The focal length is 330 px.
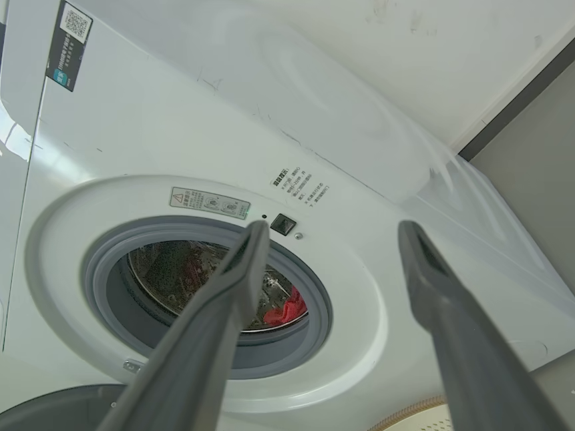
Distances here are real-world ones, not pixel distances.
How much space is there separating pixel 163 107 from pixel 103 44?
2.36 inches

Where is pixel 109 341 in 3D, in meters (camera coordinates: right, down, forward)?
(-0.282, 0.201, 0.556)

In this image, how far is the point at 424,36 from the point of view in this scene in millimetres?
737

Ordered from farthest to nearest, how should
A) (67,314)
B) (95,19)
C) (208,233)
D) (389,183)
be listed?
(67,314) → (208,233) → (389,183) → (95,19)

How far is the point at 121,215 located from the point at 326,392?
42.6cm

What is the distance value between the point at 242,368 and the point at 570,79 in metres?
0.954

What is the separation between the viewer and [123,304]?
53.5cm

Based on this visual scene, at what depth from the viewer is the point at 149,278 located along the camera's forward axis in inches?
24.46

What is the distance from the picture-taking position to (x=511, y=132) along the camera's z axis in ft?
2.591

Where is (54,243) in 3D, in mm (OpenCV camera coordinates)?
(-281, 33, 427)

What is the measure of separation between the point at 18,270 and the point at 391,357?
509mm

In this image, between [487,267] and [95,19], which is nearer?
[95,19]

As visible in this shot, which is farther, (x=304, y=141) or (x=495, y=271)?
(x=495, y=271)

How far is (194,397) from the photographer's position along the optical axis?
0.064 metres

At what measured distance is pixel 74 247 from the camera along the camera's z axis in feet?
1.413

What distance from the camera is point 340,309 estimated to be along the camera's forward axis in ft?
1.462

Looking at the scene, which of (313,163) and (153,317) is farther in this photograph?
(153,317)

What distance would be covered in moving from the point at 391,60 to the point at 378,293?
0.638 m

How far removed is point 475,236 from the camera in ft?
1.283

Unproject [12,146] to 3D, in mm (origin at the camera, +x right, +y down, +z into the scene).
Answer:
(-262, -66, 335)

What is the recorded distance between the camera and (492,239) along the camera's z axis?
1.392ft

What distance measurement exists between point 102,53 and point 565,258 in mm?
711

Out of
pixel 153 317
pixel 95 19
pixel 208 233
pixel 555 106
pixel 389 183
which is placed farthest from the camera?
pixel 555 106
